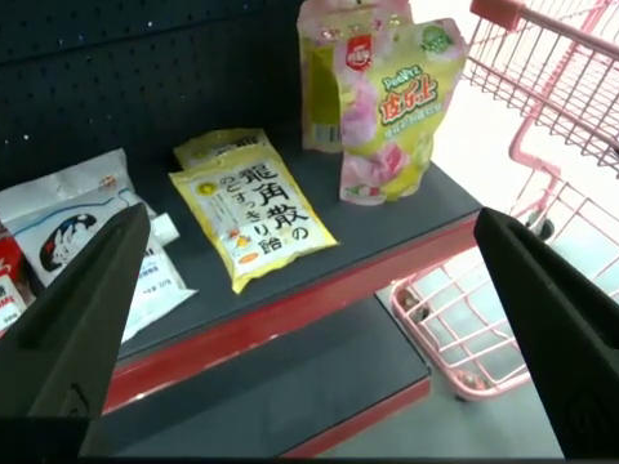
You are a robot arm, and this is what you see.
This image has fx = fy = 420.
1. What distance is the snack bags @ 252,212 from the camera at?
484 mm
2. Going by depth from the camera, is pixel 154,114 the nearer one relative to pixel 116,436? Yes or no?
Yes
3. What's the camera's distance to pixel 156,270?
421 mm
